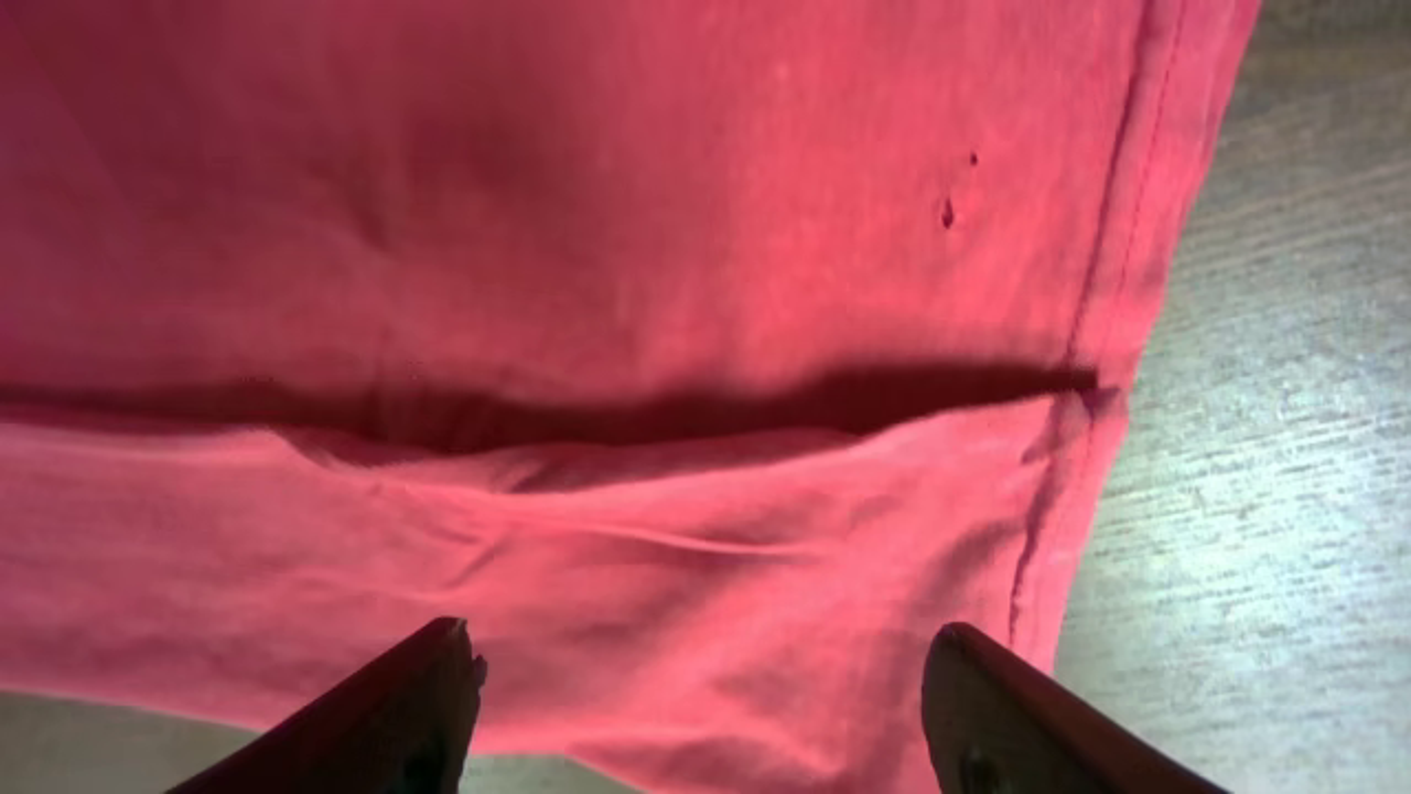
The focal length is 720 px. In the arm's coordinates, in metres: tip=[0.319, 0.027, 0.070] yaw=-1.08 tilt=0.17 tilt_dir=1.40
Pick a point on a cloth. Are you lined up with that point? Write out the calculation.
Cloth: pixel (569, 320)
Where the gripper would land: (743, 452)
Offset right in the image ≈ -0.040 m
Offset up in the image ≈ 0.028 m
Image right, in the arm's axes = (cos(yaw), sin(yaw)) = (cos(-1.08), sin(-1.08)) = (0.471, -0.882)
Image up, in the arm's axes = (-sin(yaw), cos(yaw)) = (0.882, 0.471)
Move = offset right * image right + offset up * image up = -0.040 * (0.471, -0.882) + 0.028 * (0.882, 0.471) = (0.006, 0.048) m
New position = tip + move = (0.319, 0.027) + (0.006, 0.048) = (0.325, 0.075) m
Distance to move = sqrt(0.006^2 + 0.048^2) = 0.048 m
Lined up (within 0.02 m)? 0.048 >= 0.02, so no
